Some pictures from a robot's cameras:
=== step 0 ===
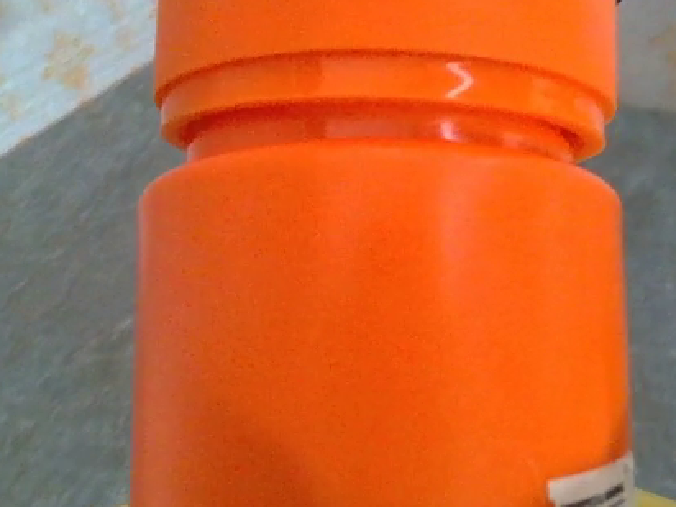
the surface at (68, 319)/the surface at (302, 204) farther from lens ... The surface at (68, 319).
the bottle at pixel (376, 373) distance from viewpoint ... 49 mm.
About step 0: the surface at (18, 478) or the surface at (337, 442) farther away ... The surface at (18, 478).
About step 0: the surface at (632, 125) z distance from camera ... 523 mm.
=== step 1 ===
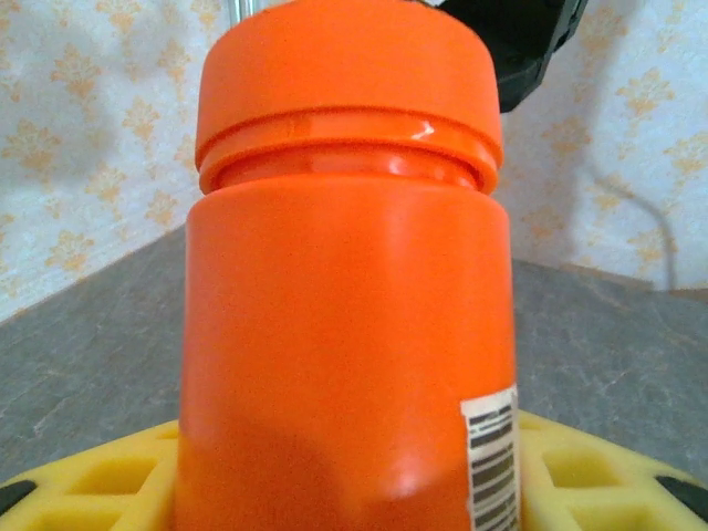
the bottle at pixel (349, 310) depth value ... 49 mm.
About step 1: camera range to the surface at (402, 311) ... 50 mm.
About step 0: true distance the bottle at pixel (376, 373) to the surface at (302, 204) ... 14 mm.
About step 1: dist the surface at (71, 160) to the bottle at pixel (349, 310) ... 551 mm.
